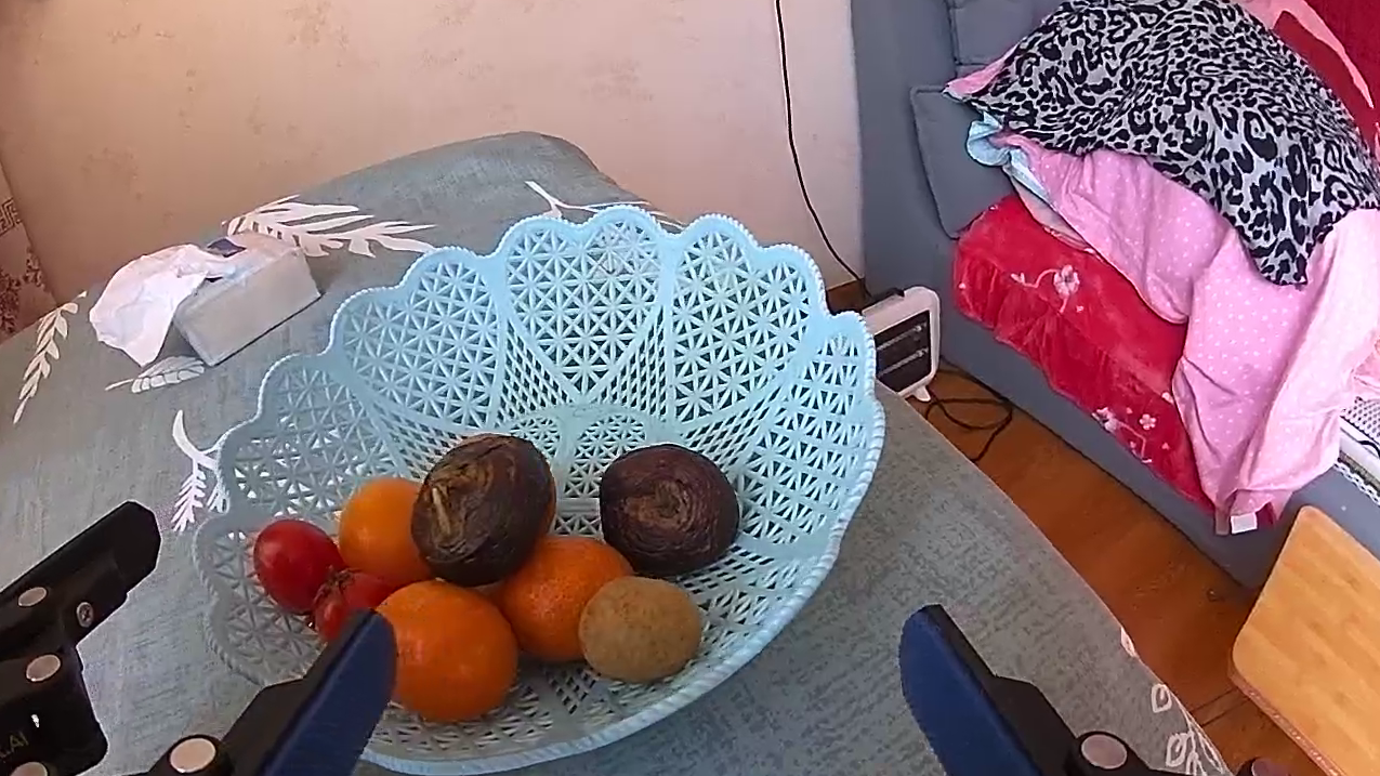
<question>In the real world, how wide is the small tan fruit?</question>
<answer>about 2.8 cm</answer>
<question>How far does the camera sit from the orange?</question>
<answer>about 14.2 cm</answer>
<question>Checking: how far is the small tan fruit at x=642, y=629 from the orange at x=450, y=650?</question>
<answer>about 4.4 cm</answer>
